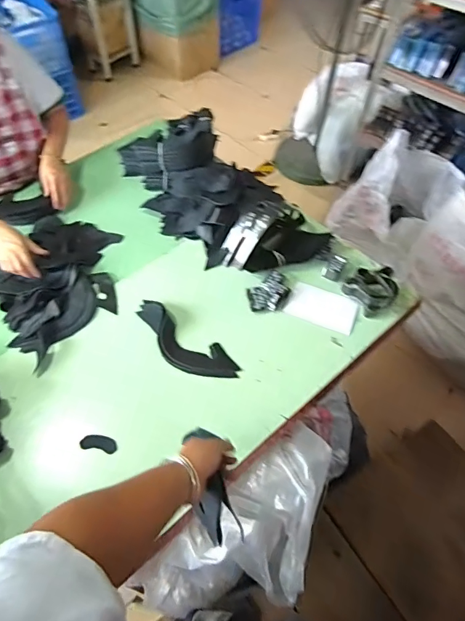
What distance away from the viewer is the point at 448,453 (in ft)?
4.765

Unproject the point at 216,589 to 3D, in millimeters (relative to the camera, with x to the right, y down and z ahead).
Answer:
(-31, 511, 770)

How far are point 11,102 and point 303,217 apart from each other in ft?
2.753

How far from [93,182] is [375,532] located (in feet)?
4.831

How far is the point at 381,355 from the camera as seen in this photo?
1610 mm

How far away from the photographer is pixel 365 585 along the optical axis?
4.236ft

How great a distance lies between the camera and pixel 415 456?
1.503m

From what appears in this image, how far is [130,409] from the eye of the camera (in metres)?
0.844

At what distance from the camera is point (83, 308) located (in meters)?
0.980

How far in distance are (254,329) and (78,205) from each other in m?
0.658

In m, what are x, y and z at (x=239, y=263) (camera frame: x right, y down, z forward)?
(0.016, -0.120, 1.052)

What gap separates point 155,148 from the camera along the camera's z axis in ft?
3.686

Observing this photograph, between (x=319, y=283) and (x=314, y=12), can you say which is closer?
(x=319, y=283)

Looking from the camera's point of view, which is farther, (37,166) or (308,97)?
(308,97)

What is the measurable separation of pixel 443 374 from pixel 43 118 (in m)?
1.624

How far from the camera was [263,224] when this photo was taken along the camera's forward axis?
101.9cm

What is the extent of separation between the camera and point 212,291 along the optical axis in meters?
1.023

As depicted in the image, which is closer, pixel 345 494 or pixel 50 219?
pixel 50 219

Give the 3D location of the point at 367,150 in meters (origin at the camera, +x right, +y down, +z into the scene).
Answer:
(0.649, -0.778, 2.042)

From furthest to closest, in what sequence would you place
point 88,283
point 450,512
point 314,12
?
point 314,12, point 450,512, point 88,283

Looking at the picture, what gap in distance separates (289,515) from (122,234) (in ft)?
2.631

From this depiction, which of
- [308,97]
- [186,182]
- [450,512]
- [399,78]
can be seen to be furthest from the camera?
[308,97]

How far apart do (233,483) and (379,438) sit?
938 mm
